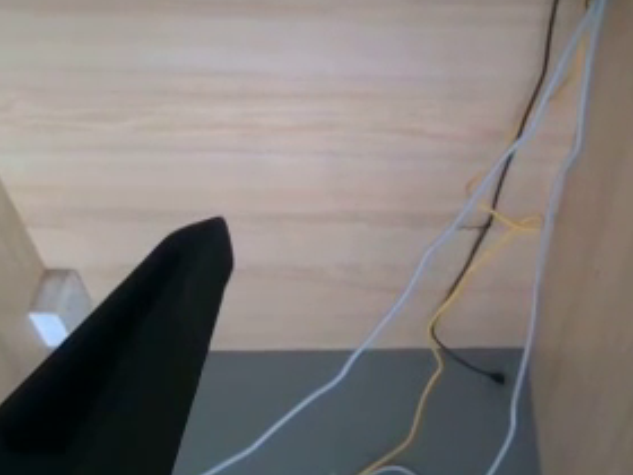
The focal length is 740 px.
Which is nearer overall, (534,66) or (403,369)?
(534,66)

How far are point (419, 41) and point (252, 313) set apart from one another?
2.013ft

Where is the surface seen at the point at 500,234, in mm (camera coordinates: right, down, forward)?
(291, -4, 1156)

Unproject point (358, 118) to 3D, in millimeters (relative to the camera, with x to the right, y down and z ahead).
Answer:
(60, -160, 1039)

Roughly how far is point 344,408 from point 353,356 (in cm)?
10.9

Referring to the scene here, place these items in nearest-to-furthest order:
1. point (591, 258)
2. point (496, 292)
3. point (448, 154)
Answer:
point (591, 258)
point (448, 154)
point (496, 292)

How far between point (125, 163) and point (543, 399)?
2.429ft

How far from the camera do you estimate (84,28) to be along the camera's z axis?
99.3cm

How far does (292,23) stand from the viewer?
95.3cm

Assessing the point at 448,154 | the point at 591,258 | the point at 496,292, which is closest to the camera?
the point at 591,258

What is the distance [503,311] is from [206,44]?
2.177ft

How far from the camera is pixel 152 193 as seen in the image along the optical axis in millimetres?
1180

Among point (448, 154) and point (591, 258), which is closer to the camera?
point (591, 258)

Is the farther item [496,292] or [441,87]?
[496,292]

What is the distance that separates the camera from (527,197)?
109.1 centimetres

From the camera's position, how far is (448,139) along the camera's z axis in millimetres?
1044

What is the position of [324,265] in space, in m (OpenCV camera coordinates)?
(0.017, 0.049, 1.254)

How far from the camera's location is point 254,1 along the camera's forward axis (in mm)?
938

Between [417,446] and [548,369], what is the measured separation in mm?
269

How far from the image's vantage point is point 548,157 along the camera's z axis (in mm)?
1021

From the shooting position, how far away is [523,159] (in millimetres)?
1039

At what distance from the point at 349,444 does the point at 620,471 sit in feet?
1.91

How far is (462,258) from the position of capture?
121.0cm
